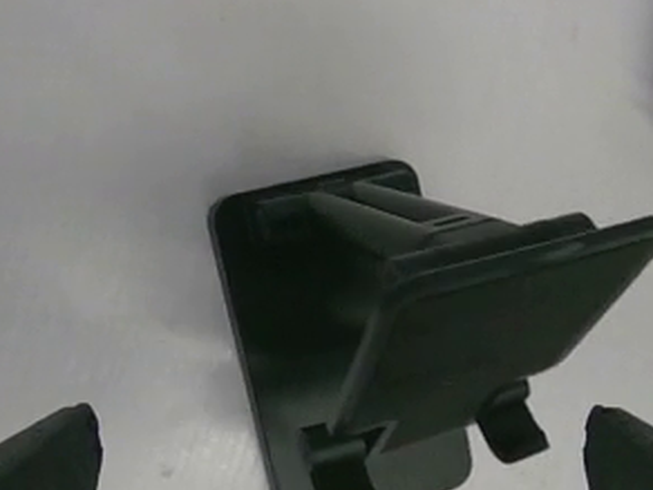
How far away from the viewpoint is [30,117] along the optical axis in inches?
10.15

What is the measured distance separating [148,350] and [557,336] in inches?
4.98

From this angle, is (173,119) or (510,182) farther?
(510,182)

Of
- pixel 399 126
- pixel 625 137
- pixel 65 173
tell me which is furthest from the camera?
pixel 625 137

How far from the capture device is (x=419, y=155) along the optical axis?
0.982ft

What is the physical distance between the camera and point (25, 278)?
25.7 centimetres

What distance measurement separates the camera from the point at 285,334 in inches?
10.81

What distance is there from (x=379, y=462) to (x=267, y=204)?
93mm

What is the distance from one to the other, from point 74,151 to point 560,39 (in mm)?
173

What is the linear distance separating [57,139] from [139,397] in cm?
8.0

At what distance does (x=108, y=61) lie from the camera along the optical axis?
265mm

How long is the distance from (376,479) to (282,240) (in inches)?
3.41

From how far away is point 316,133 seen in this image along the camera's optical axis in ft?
0.94

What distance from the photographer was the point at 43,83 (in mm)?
259

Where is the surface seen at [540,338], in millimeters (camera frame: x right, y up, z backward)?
(50, -22, -205)

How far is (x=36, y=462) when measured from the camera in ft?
0.39

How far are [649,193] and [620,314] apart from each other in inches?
1.85

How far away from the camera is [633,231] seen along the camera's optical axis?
0.18 m

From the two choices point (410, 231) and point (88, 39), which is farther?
point (88, 39)

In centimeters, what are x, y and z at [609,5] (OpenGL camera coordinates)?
(10.3, 8.6, -32.4)

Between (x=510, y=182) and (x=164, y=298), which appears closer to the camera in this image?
(x=164, y=298)

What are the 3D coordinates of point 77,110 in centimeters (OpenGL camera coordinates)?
(-7.3, 3.9, -26.2)

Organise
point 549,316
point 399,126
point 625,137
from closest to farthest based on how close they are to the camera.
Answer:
point 549,316 < point 399,126 < point 625,137
